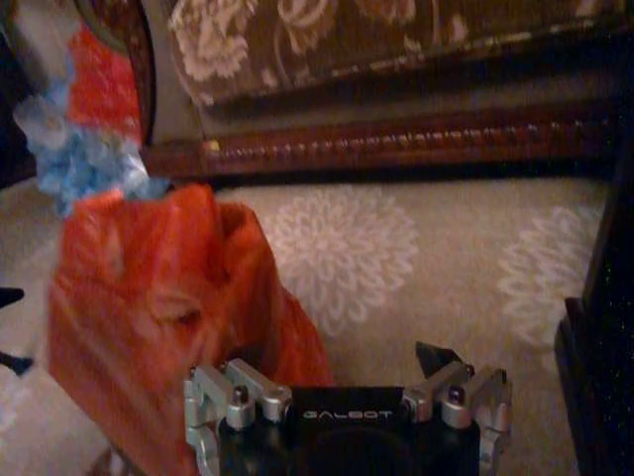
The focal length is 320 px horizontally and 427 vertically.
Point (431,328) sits 57.1cm from the camera.
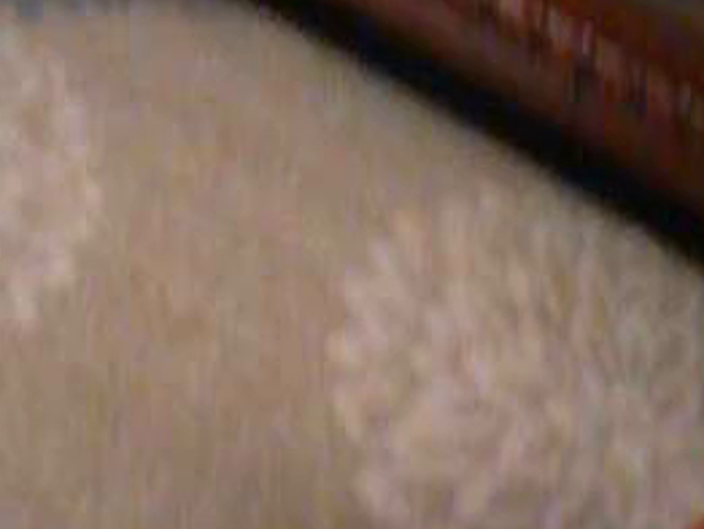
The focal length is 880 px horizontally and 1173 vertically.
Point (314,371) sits 57.9cm from the camera.
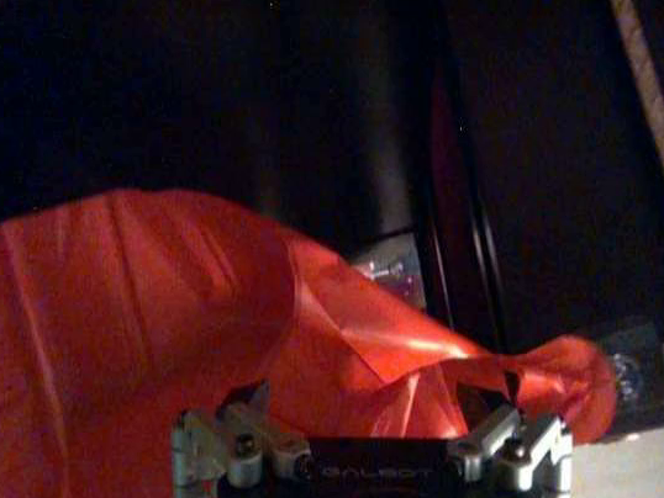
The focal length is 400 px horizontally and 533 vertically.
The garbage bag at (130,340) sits 31.6cm from the camera.
